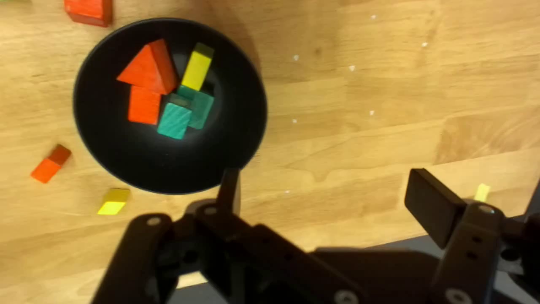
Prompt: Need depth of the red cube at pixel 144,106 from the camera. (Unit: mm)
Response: Somewhere near 298 millimeters.

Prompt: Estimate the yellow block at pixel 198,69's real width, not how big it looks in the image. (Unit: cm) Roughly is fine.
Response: It's about 2 centimeters across.

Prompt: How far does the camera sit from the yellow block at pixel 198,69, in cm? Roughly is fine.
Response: Around 30 centimeters.

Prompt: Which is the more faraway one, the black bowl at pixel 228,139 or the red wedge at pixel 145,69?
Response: It's the black bowl.

